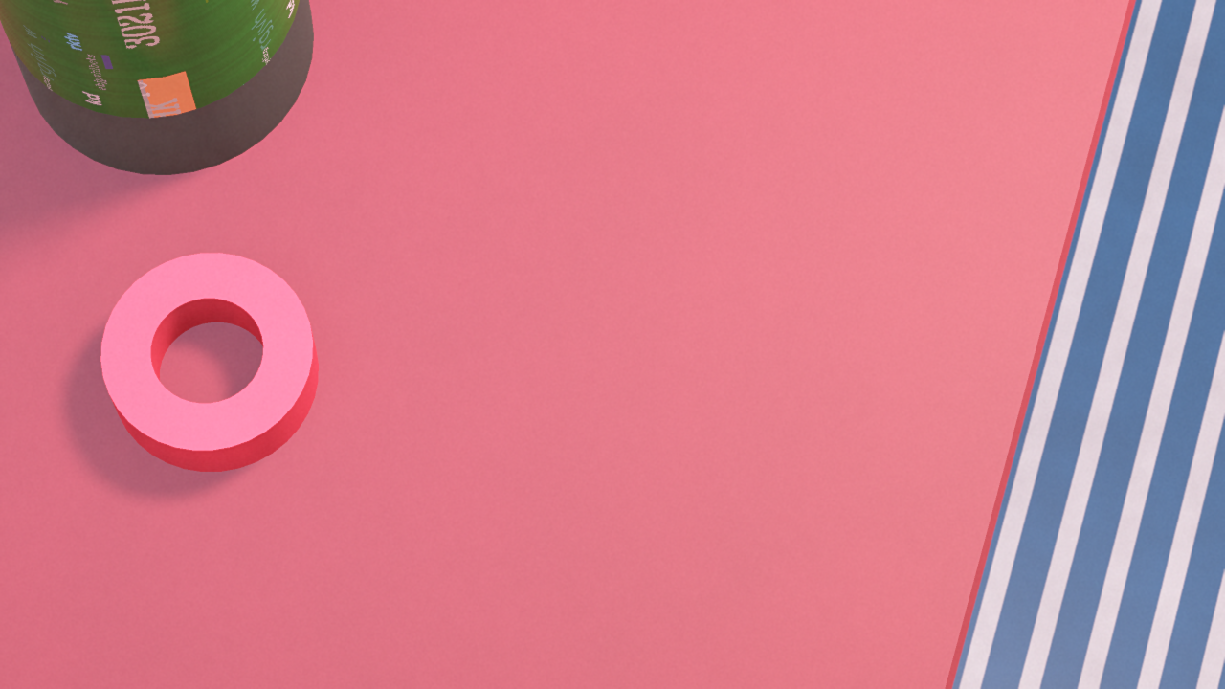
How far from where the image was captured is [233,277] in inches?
34.49

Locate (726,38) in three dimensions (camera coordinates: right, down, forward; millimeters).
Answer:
(35, -92, 925)

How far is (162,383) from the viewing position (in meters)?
0.885

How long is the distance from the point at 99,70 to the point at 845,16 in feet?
0.752

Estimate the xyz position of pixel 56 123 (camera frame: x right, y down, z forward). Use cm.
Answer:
(-16.4, -6.5, 90.2)

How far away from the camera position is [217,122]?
88.5 centimetres

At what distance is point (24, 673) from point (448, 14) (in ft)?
0.770

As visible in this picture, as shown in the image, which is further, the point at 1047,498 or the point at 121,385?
the point at 1047,498

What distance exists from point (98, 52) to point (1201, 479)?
1168 mm

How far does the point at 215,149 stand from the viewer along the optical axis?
900 millimetres

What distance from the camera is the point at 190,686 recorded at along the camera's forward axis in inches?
33.56

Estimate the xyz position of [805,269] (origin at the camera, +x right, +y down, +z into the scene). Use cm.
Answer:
(5.7, -2.2, 89.8)

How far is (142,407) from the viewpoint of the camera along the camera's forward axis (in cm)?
86.2

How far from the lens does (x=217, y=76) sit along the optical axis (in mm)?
860

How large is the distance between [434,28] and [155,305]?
0.413 feet

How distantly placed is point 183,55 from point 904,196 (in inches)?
8.57

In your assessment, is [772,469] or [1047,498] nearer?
[772,469]

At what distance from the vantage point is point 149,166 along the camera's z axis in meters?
0.903

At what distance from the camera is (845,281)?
0.897 m

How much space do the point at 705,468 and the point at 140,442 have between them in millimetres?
162
